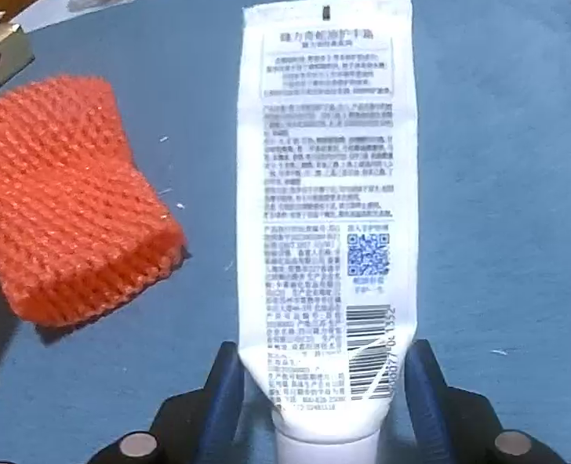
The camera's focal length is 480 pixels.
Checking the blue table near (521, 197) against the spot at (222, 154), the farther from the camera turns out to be the spot at (222, 154).
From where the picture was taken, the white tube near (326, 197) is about 11.9 centimeters away.
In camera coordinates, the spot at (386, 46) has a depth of 11.5 centimeters.
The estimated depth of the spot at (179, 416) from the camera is 8.9 centimeters.
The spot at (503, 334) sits 16.5 centimeters from the camera.
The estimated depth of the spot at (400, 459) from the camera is 14.4 centimeters.
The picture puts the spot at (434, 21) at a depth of 32.6 centimeters.
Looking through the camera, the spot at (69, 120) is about 24.4 centimeters away.
